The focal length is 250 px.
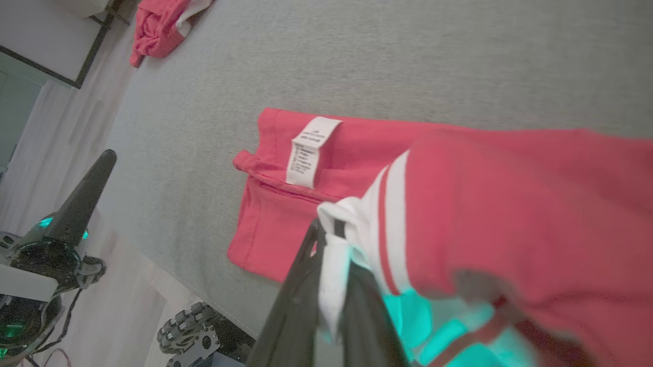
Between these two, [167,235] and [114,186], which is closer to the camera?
[167,235]

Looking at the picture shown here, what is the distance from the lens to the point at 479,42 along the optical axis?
0.564ft

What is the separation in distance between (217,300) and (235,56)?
284mm

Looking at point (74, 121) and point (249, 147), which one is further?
point (74, 121)

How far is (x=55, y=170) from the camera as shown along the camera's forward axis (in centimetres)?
159.1

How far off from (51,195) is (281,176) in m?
2.191

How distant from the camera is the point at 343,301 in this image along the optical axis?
0.069 meters

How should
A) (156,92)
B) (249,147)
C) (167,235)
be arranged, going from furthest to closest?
(156,92) > (167,235) > (249,147)

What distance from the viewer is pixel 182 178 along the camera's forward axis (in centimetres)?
30.8

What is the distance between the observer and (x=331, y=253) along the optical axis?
0.254ft

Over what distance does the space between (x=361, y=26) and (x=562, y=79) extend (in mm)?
158

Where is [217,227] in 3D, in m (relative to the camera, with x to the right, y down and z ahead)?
(-0.117, 0.025, 0.269)

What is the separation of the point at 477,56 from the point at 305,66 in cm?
14.7

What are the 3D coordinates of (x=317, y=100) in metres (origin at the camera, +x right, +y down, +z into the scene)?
(-0.009, -0.093, 0.226)

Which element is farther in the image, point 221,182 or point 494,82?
point 221,182

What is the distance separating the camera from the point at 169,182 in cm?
32.3

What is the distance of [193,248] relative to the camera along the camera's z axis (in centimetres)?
29.1

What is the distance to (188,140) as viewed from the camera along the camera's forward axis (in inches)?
12.25

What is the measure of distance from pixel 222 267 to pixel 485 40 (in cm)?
30.1

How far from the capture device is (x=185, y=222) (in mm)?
300

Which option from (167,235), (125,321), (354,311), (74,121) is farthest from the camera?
(74,121)

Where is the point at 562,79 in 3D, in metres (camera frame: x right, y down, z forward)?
(0.143, -0.075, 0.146)

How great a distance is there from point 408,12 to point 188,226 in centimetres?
31.0
